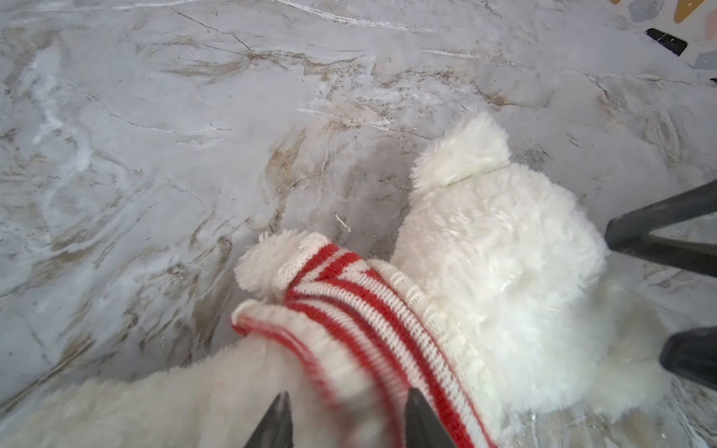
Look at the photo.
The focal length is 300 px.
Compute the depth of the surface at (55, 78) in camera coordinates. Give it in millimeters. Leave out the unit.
259
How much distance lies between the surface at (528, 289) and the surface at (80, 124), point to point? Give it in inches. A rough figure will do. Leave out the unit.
13
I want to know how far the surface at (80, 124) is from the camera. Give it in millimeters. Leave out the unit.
243
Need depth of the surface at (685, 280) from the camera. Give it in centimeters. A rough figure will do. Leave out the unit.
26
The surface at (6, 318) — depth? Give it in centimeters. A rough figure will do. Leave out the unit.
18
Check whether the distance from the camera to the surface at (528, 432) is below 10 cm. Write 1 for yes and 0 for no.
0
